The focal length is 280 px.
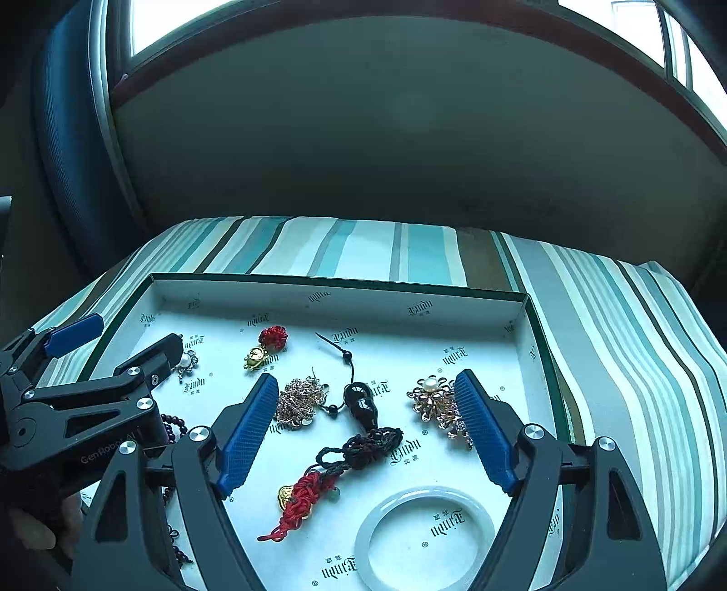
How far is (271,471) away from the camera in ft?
0.425

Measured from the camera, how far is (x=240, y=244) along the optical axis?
33.1 centimetres

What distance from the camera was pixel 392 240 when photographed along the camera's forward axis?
0.303m

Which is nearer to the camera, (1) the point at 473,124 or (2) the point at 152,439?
(2) the point at 152,439

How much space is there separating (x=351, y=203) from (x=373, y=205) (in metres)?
0.049

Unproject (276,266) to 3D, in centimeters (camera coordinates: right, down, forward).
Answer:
(-9.1, -3.9, 27.0)

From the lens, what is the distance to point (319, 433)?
14.7cm

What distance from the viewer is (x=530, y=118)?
0.365m

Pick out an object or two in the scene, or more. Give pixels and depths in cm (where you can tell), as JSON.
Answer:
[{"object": "striped teal cloth", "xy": [627, 346]}, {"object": "gold charm", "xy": [268, 346], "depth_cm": 18.6}, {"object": "shallow white box lid", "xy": [336, 298], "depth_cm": 19.6}, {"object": "gold pearl brooch", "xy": [436, 403], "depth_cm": 14.8}, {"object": "rose-gold chain", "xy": [300, 403]}, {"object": "red knotted charm", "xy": [305, 500], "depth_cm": 10.8}]

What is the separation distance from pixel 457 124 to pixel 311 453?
0.535 m

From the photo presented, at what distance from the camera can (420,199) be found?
0.537 m

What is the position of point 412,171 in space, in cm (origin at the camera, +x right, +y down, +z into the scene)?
(9.1, -26.1, 49.7)

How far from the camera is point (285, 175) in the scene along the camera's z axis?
0.533 m

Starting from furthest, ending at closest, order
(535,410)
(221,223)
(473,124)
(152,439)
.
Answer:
(473,124) → (221,223) → (535,410) → (152,439)

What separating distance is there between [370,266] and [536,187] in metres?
0.455

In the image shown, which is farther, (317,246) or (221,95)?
(221,95)

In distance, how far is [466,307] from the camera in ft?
0.601

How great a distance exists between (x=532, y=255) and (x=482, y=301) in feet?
0.581
